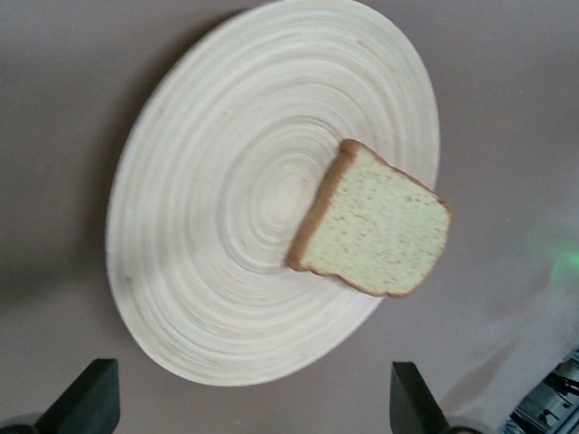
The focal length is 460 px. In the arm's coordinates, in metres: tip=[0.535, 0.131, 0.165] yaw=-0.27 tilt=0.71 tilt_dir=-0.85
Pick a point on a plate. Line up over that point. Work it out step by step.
Plate: at (230, 150)
Spot straight below the gripper: (126, 222)
Error right in the image ≈ 0.083 m
Error up in the image ≈ 0.018 m
Image right, in the arm's axes = (cos(yaw), sin(yaw)) = (cos(-0.27), sin(-0.27)) = (0.964, -0.267)
Image up, in the arm's axes = (-sin(yaw), cos(yaw)) = (0.267, 0.964)
Move = error right * image right + error up * image up = 0.083 * (0.964, -0.267) + 0.018 * (0.267, 0.964) = (0.085, -0.005) m
Goal = tip + move = (0.535, 0.131) + (0.085, -0.005) = (0.620, 0.126) m
Length of the move = sqrt(0.085^2 + (-0.005)^2) = 0.085 m
Lined up to begin with (within 0.02 m)? 0.085 >= 0.02, so no
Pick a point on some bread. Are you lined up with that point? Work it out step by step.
Bread: at (372, 232)
Spot straight below the gripper: (126, 222)
Error right in the image ≈ 0.202 m
Error up in the image ≈ -0.077 m
Image right, in the arm's axes = (cos(yaw), sin(yaw)) = (cos(-0.27), sin(-0.27)) = (0.964, -0.267)
Image up, in the arm's axes = (-sin(yaw), cos(yaw)) = (0.267, 0.964)
Move = error right * image right + error up * image up = 0.202 * (0.964, -0.267) + (-0.077) * (0.267, 0.964) = (0.174, -0.128) m
Goal = tip + move = (0.535, 0.131) + (0.174, -0.128) = (0.709, 0.003) m
Length of the move = sqrt(0.174^2 + (-0.128)^2) = 0.216 m
Lined up (within 0.02 m)? 0.216 >= 0.02, so no
